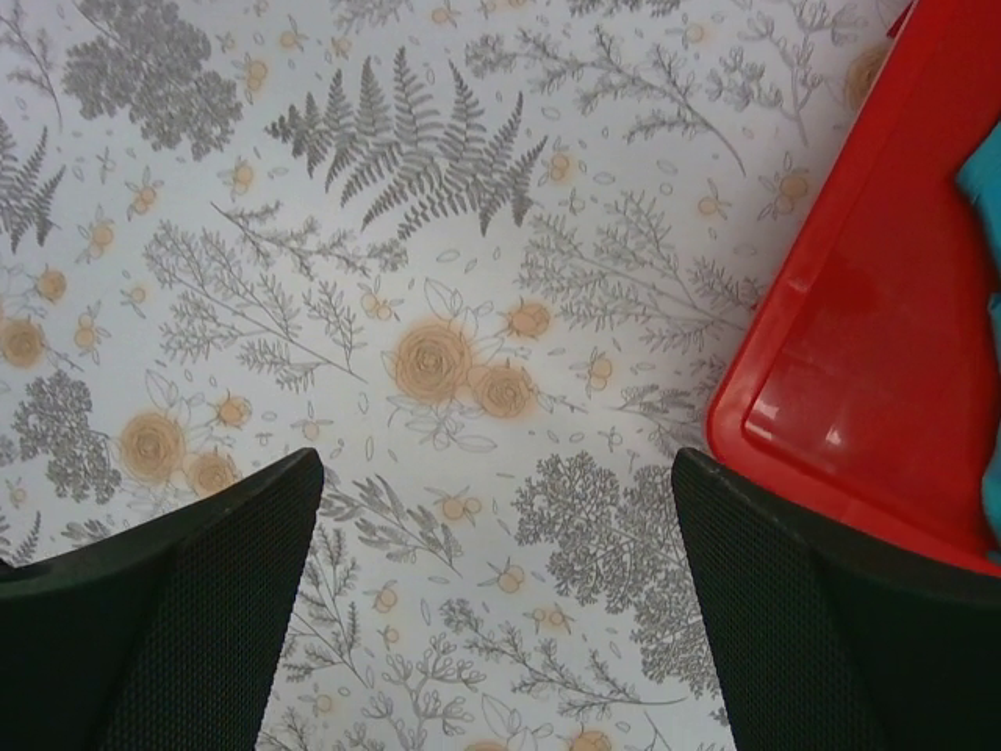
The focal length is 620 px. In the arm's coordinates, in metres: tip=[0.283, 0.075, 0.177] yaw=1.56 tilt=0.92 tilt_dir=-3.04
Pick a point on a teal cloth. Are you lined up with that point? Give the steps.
Teal cloth: pixel (978, 179)
Spot straight below the gripper: (544, 433)
Gap right in the image ≈ 0.195 m
Gap up in the image ≈ 0.116 m
Image right, in the arm's axes = (cos(yaw), sin(yaw)) = (cos(1.56), sin(1.56)) = (0.011, 1.000)
Image up, in the arm's axes = (-sin(yaw), cos(yaw)) = (-1.000, 0.011)
Move = gap right × image right + gap up × image up = 0.195 × (0.011, 1.000) + 0.116 × (-1.000, 0.011) = (-0.114, 0.196) m
Goal = tip + move = (0.283, 0.075) + (-0.114, 0.196) = (0.169, 0.271) m
Length of the move = √((-0.114)² + 0.196²) = 0.227 m
Lined up (within 0.02 m)? 0.227 ≥ 0.02, so no
